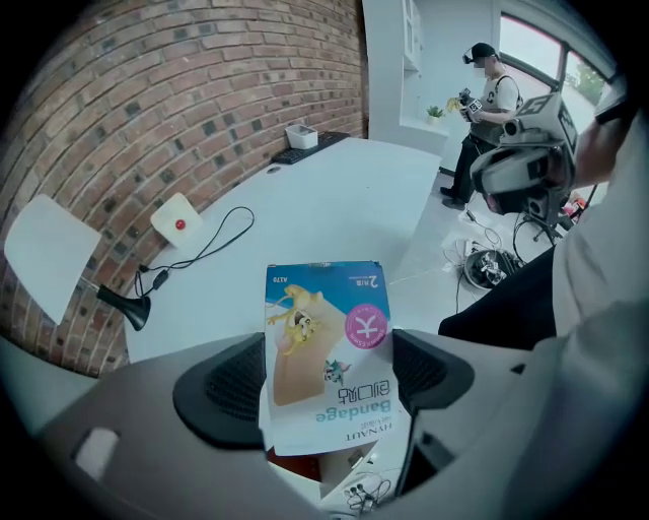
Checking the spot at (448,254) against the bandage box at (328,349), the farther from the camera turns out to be the spot at (448,254).
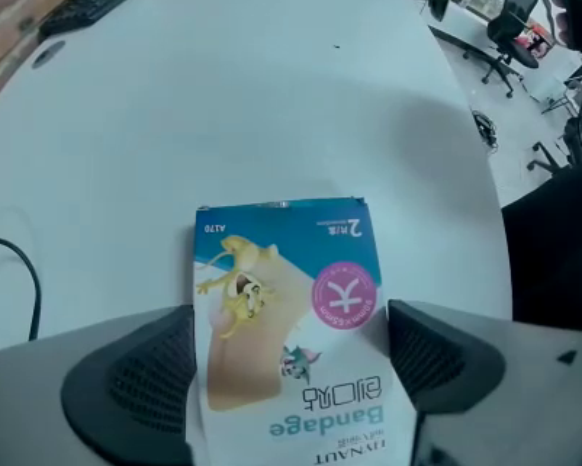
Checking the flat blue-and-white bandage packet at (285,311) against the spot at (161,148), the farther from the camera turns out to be the spot at (161,148).
